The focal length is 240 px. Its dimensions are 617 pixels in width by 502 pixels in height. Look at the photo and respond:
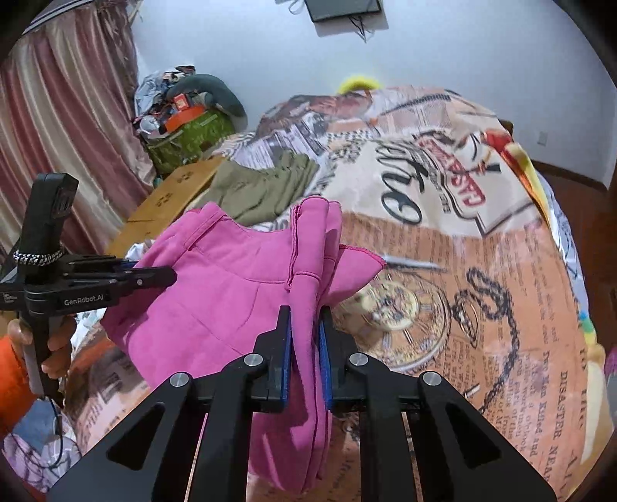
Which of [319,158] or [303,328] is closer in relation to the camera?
[303,328]

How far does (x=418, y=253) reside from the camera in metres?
0.269

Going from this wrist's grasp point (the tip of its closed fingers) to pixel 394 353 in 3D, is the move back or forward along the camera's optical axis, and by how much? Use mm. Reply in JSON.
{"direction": "forward", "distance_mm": 37}

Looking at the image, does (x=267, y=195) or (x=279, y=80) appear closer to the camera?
(x=267, y=195)

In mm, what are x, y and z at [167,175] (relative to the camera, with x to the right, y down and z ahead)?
(-1091, -665, 1644)

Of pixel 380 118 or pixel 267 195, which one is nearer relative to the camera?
pixel 267 195

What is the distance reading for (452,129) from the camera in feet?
1.317

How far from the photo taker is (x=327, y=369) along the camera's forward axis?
0.074 meters

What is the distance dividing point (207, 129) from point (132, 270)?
160.8 centimetres

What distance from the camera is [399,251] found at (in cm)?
27.4

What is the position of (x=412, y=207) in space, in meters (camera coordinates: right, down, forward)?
(0.147, -0.066, 0.290)

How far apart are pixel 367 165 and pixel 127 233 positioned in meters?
0.799

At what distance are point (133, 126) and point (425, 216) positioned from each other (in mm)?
2122

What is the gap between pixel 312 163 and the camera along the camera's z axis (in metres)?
0.468

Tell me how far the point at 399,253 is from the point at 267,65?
1594 mm

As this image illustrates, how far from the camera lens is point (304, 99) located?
69.8 cm

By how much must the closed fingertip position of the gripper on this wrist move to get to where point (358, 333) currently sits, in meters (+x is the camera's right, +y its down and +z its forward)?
(0.045, 0.024, 0.051)

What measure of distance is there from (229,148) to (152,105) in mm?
1218

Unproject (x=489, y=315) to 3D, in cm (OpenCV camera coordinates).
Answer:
(20.4, 6.4, 19.4)

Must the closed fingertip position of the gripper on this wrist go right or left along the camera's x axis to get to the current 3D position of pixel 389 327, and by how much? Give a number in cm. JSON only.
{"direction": "right", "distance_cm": 7.2}

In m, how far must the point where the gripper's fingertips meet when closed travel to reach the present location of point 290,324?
0.027

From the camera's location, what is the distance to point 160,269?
0.190 m

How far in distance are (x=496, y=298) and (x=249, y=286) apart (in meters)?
0.261

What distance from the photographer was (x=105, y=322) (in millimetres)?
171

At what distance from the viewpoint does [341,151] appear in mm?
445

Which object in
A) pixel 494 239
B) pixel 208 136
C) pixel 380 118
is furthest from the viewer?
pixel 208 136

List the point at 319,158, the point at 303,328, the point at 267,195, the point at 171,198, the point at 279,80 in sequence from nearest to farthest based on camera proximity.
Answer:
1. the point at 303,328
2. the point at 267,195
3. the point at 319,158
4. the point at 171,198
5. the point at 279,80
